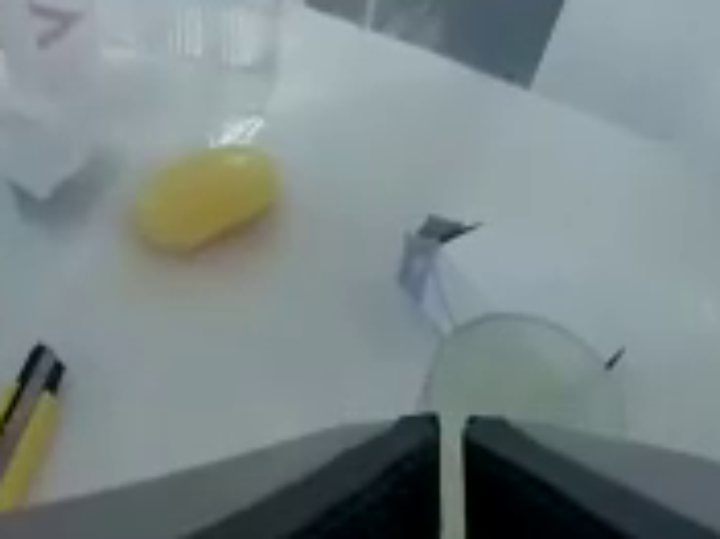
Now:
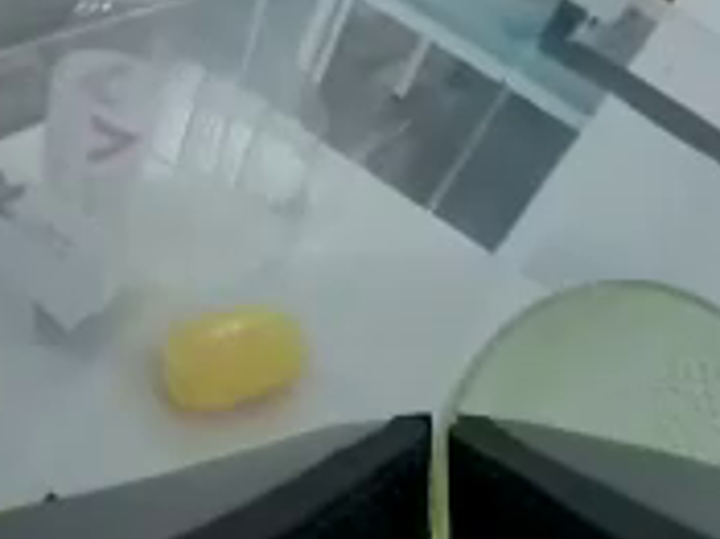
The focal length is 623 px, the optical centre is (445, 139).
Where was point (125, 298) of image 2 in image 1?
[97, 165]
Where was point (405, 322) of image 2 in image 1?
[390, 148]
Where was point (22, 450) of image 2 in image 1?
[14, 317]
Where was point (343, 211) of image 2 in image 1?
[319, 60]
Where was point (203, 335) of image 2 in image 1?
[170, 181]
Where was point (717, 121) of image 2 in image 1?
out of view
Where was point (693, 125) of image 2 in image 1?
out of view
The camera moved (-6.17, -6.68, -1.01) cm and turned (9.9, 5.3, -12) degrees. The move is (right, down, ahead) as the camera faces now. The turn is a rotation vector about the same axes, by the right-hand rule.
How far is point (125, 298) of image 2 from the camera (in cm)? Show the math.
Same point in image 1: (97, 165)
Lens distortion: too large to triangulate
Depth by eye ≈ 36.0 cm
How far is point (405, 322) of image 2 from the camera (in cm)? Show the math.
Same point in image 1: (390, 148)
Lens distortion: small
Corrected for the turn = (390, 148) rotated by (-9.9, -5.3, 12) degrees = (318, 239)
Disparity in x = 318 - 405 = -87 px
Pixels from centre = 318 - 445 = -127 px
Depth = (focal length · move right - pixels from centre · move ahead) / disparity = (623 · (-6.17) - (-127) · (-1.01)) / (-87) = (-3843.91 - 128.27) / (-87) = -3972.18 / (-87) = 45.7 cm
